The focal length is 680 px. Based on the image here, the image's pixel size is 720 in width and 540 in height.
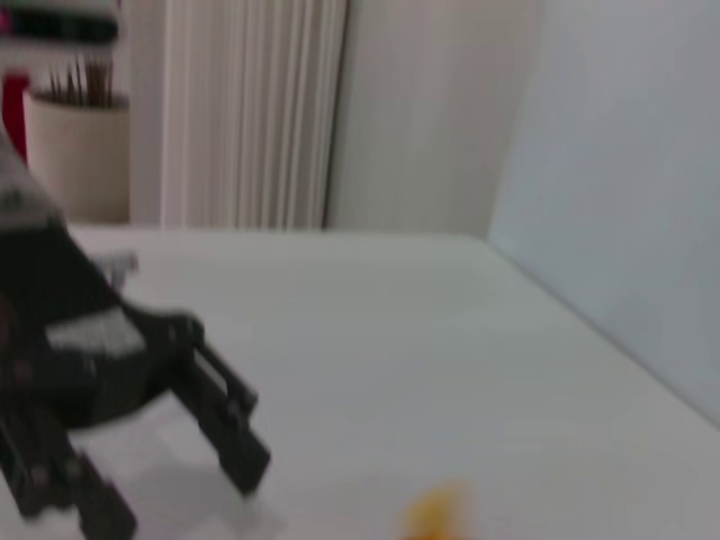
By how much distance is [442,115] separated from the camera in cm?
99.8

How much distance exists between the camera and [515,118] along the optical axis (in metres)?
0.759

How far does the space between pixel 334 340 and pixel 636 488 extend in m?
0.231

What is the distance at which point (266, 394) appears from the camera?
44.7 centimetres

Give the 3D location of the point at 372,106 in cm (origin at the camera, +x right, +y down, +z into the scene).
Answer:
(1.0, -31.4, 129.5)

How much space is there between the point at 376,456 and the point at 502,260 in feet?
1.256

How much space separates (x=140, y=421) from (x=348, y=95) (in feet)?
3.789

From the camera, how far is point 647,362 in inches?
21.59

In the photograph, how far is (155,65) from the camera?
1.365 meters

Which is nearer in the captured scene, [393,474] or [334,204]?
[393,474]

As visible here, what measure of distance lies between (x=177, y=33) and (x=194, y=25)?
37 millimetres

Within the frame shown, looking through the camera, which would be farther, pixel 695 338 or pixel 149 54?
pixel 149 54

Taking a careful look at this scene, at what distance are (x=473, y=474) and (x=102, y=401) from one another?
23.2cm

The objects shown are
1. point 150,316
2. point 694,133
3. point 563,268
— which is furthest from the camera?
point 563,268

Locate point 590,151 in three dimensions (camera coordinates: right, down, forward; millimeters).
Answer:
(200, -108, 615)

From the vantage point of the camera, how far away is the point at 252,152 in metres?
1.479

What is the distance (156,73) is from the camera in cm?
137.2

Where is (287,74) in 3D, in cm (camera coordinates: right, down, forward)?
(-16.8, -41.4, 143.8)

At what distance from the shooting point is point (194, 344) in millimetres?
300

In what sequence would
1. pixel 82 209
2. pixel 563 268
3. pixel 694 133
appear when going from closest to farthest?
pixel 694 133 → pixel 563 268 → pixel 82 209

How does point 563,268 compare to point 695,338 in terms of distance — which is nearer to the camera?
point 695,338

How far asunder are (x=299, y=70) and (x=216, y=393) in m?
1.233

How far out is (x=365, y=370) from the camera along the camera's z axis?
19.32 inches
